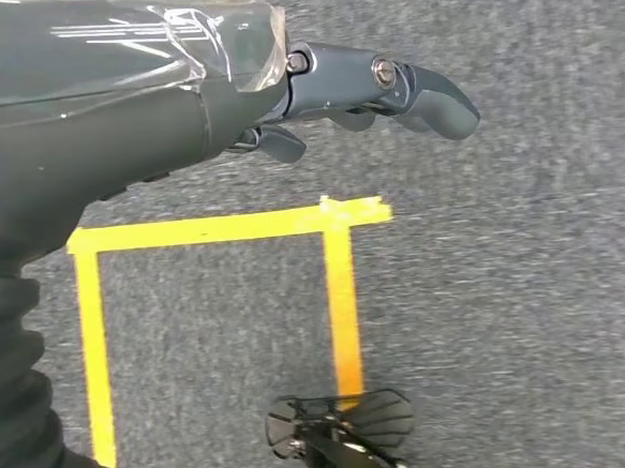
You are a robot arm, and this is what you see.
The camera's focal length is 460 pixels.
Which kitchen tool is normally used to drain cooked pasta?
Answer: A colander
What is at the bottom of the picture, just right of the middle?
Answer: It is a black object with thin, curved, wire-like ribs.
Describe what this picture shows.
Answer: A dark robotic hand reaches over a grey carpet marked with strips of yellow tape, with a black wire-like object near the bottom edge.
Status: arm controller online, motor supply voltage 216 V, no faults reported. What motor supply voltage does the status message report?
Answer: 216 V
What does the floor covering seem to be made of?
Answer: Woven or tufted carpet fibre
Quick check: how far is point (199, 416) from the yellow tape square near (219, 301) (metres)? Format: JSON
Answer: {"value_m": 0.145}
Need depth of point (199, 416) from the camera. [metres] Format: JSON
Answer: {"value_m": 0.592}
Let me know the depth of point (321, 201). [metres] Format: JSON
Answer: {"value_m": 0.576}
The yellow tape square near (219, 301): more than 0.97 m from the lens or not? Format: JSON
Answer: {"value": false}
